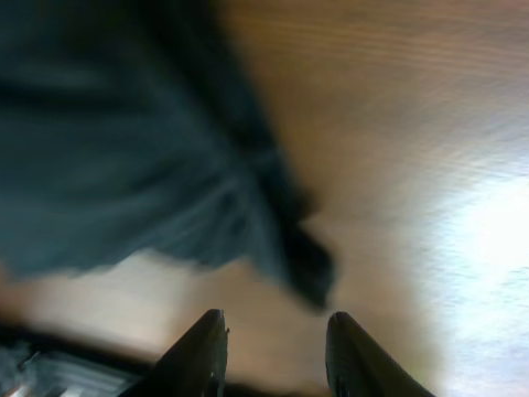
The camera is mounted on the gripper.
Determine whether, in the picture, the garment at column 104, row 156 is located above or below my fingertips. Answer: above
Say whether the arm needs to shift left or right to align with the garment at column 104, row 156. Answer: left
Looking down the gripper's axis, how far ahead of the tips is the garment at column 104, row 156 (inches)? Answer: 5.4 in
